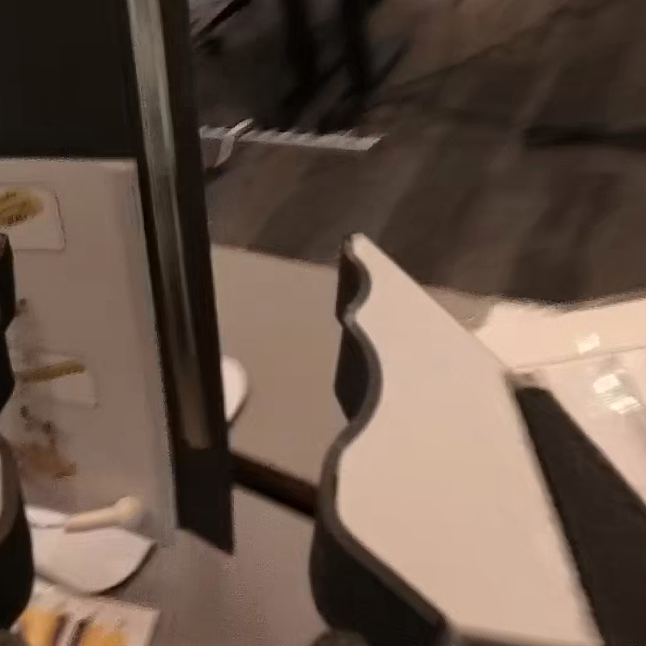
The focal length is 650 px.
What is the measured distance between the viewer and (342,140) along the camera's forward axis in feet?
6.076

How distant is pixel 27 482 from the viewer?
0.682 feet

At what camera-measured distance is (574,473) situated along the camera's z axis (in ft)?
0.288

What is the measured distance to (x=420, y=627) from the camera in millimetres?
70

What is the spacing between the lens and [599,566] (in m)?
0.077

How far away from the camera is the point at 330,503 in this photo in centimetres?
7.8
